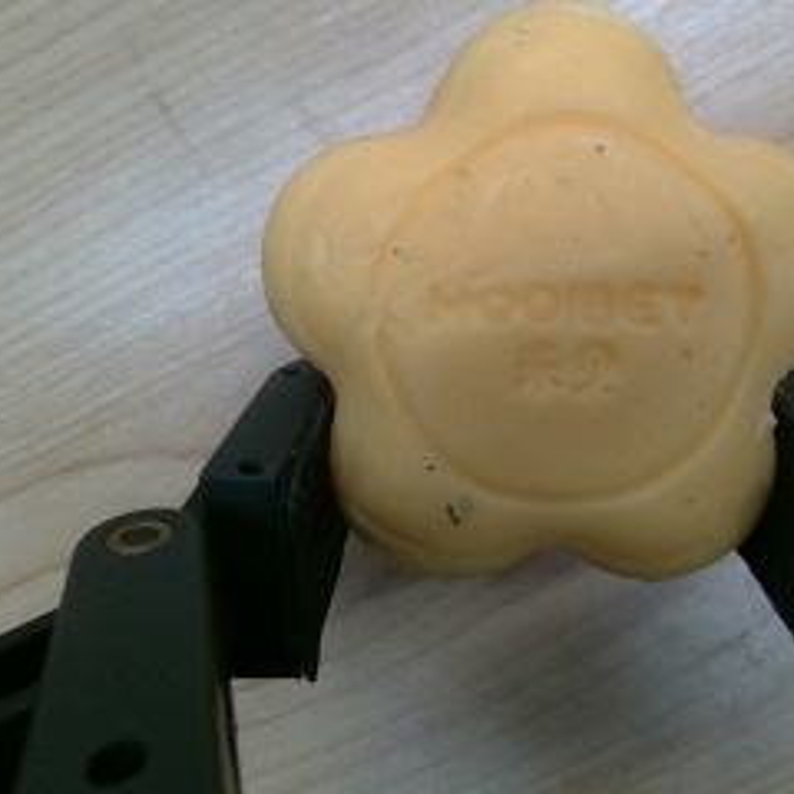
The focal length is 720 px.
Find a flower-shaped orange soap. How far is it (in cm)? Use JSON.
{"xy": [557, 263], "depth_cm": 6.1}
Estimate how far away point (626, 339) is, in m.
0.064
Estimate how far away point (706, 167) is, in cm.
6.3
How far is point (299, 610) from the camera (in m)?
0.071
